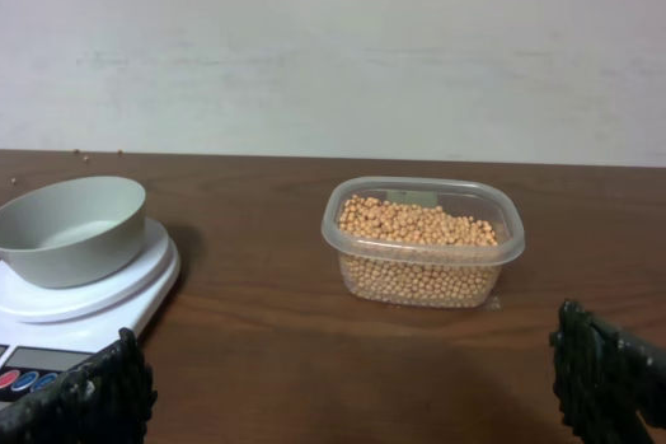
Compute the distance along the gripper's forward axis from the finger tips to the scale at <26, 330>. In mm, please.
Approximately 168mm.
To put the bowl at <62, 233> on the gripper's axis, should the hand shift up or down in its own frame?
Down.
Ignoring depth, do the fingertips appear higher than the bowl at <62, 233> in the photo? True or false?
False.
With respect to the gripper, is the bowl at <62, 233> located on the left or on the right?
Left.
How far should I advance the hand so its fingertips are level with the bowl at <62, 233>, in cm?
Approximately 26.4cm.
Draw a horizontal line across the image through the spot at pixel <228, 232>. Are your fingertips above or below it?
Below.
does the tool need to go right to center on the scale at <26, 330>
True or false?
False.
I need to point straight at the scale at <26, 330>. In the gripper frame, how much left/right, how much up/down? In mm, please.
Left 233mm and down 135mm.
